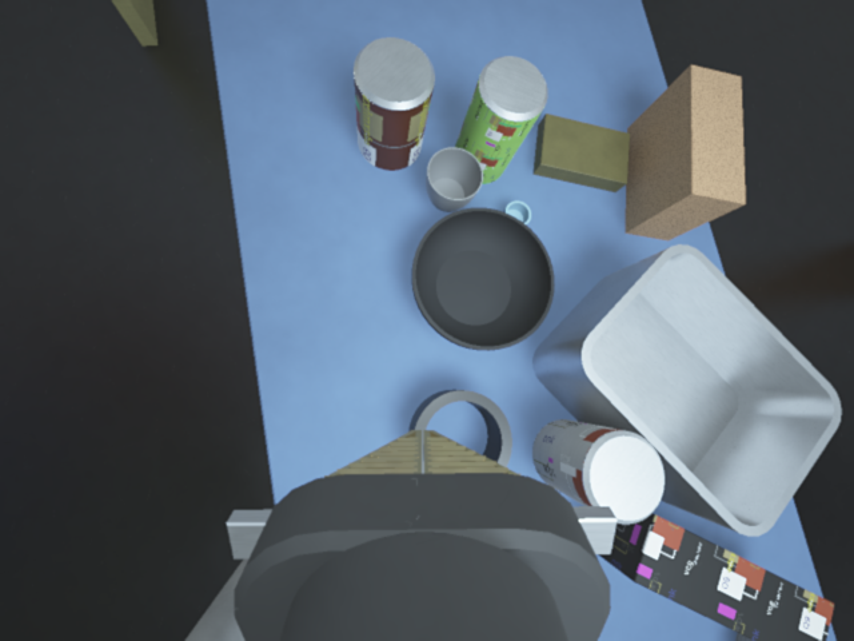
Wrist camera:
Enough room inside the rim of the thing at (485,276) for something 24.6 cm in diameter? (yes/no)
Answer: no
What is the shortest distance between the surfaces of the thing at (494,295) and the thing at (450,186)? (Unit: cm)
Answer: 0.7 cm
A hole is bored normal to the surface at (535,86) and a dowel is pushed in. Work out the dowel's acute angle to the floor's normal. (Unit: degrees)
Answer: 0°
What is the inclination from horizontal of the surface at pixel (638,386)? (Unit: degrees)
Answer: 0°
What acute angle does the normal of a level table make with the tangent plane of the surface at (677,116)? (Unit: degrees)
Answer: 0°
